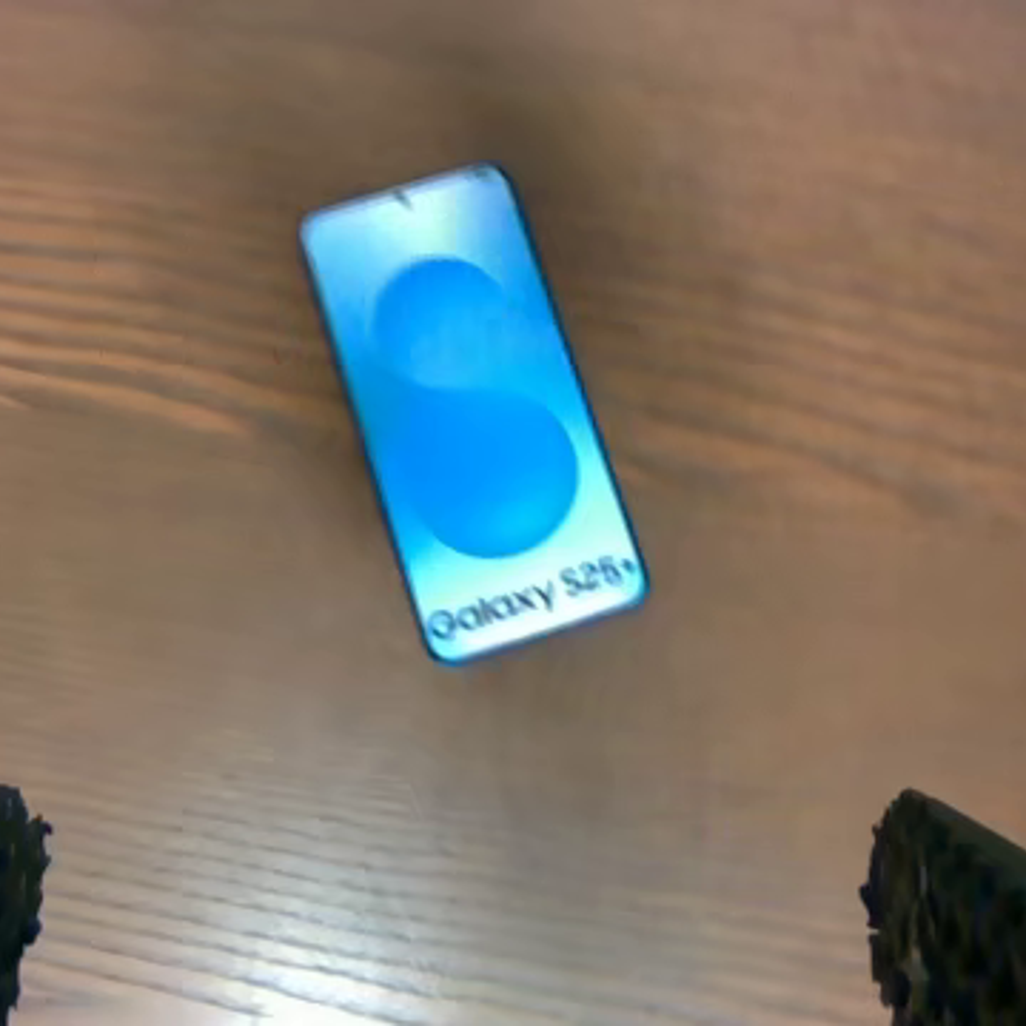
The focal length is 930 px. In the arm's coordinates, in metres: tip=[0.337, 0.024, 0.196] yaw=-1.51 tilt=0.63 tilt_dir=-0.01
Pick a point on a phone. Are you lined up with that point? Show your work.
Phone: pixel (471, 414)
Going straight down, the gripper lands at: (420, 728)
Error right in the image ≈ 0.014 m
Error up in the image ≈ 0.100 m
Image right, in the arm's axes = (cos(yaw), sin(yaw)) = (cos(-1.51), sin(-1.51)) = (0.061, -0.998)
Image up, in the arm's axes = (-sin(yaw), cos(yaw)) = (0.998, 0.061)
Move = error right × image right + error up × image up = 0.014 × (0.061, -0.998) + 0.100 × (0.998, 0.061) = (0.101, -0.008) m
New position = tip + move = (0.337, 0.024) + (0.101, -0.008) = (0.438, 0.016) m
Distance to move = √(0.101² + (-0.008)²) = 0.101 m
Lined up (within 0.02 m)? 0.101 ≥ 0.02, so no
